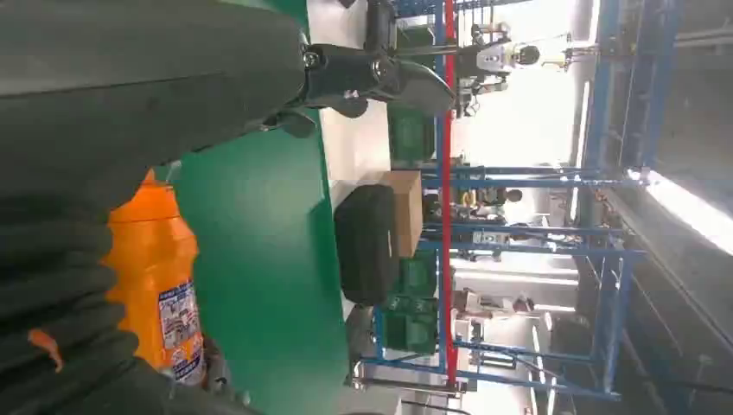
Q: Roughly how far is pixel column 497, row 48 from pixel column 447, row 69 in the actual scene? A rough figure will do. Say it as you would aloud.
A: one hundred thirteen centimetres
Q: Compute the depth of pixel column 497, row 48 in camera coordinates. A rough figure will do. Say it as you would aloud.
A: two hundred eighty-eight centimetres
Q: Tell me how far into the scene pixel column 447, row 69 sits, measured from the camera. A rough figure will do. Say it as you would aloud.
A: two hundred four centimetres
